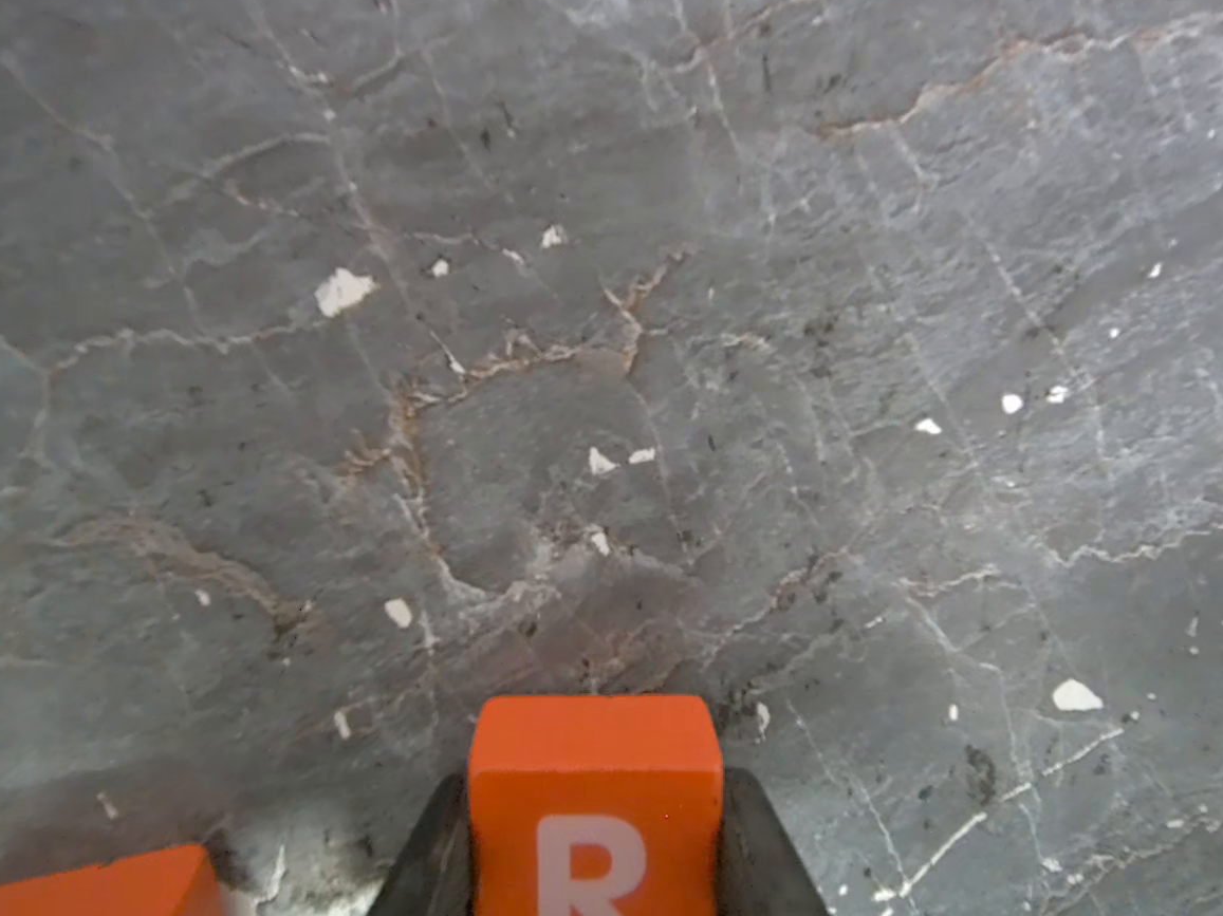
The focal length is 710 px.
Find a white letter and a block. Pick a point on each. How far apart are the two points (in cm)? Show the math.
White letter: at (561, 832), depth ≈ 8.2 cm
Block: at (590, 774), depth ≈ 8.1 cm
Gap across the image ≈ 0.7 cm
Depth gap = 8.2 − 8.1 = 0.1 cm
Total distance = √(gap across the image² + depth gap²) = √(0.7² + 0.1²) = 0.7 cm
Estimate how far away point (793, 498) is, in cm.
9.8
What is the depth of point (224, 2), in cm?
7.9
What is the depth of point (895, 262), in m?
0.10
